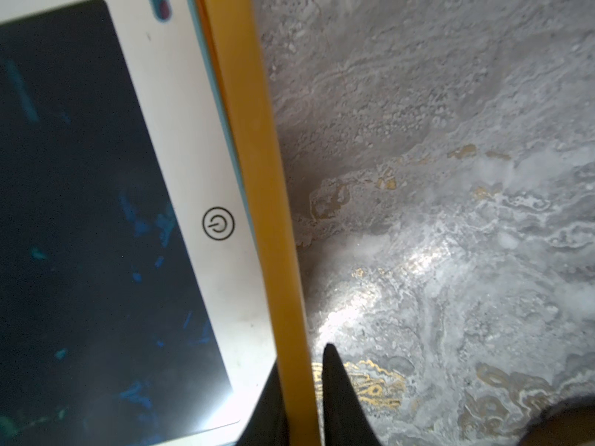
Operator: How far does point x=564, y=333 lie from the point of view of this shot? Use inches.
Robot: 4.7 in
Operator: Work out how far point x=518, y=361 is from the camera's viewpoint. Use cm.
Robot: 12.6 cm
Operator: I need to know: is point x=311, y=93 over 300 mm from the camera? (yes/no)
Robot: no
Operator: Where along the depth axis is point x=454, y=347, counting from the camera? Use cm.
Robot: 13.0 cm
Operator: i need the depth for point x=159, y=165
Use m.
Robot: 0.107 m
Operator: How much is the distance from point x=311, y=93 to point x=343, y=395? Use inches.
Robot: 4.2 in
